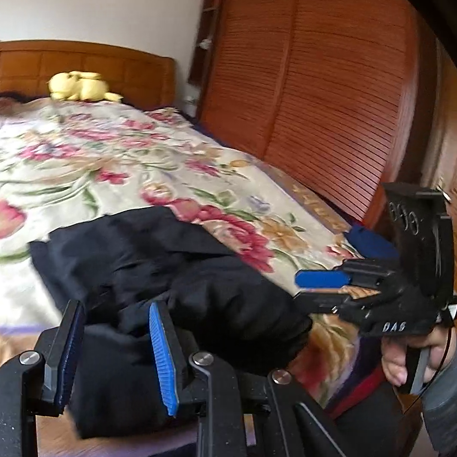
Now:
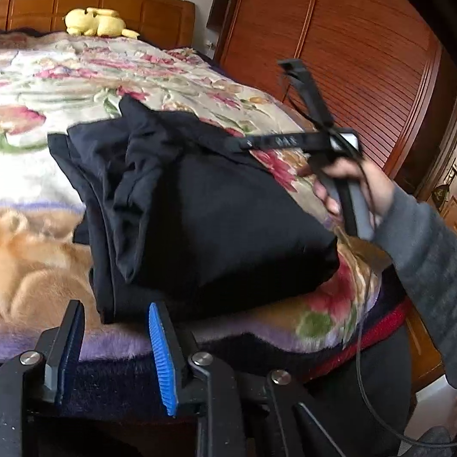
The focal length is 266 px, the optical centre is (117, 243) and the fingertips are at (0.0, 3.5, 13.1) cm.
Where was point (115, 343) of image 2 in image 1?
out of view
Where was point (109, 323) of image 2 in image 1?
[86, 438]
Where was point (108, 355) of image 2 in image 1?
out of view
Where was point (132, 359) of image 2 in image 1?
out of view
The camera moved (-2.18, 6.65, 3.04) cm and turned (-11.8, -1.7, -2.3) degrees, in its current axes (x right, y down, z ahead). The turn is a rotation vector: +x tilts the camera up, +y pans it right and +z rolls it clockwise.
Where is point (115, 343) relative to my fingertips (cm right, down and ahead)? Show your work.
Match in image 1: out of view, so can't triangulate
Depth ≈ 14.4 cm
Right of the camera ≈ -0.1 cm
Down from the camera ≈ 5.7 cm
Offset = (right, down, depth) − fingertips = (-0.1, 5.7, 14.4) − (0.0, 3.5, 13.1) = (-0.1, 2.2, 1.3) cm
Would the fingertips close on that exact spot? no
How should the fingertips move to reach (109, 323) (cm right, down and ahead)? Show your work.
Match in image 1: (86, 438)
Lens distortion: too large to triangulate
Depth ≈ 14.4 cm
Right of the camera = (x − centre x) × depth ÷ focal length = (109 − 117) × 14.4 ÷ 266 = -0.4 cm
Down from the camera = (y − centre y) × depth ÷ focal length = (323 − 243) × 14.4 ÷ 266 = 4.3 cm
Offset = (right, down, depth) − fingertips = (-0.4, 4.3, 14.4) − (0.0, 3.5, 13.1) = (-0.4, 0.8, 1.3) cm
Would the fingertips close on that exact spot? maybe
